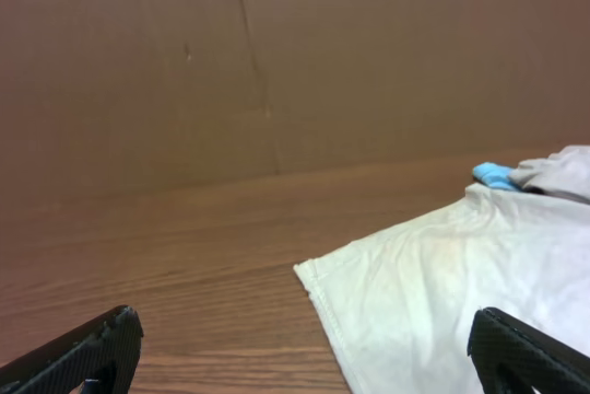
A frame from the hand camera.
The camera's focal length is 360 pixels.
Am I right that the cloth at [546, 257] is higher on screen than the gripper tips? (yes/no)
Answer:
Yes.
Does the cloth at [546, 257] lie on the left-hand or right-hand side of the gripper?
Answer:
right
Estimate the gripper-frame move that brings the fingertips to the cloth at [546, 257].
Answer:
7.9 in to the right; 3.9 in down; 6.9 in forward.
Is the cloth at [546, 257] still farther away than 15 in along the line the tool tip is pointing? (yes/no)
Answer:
No.
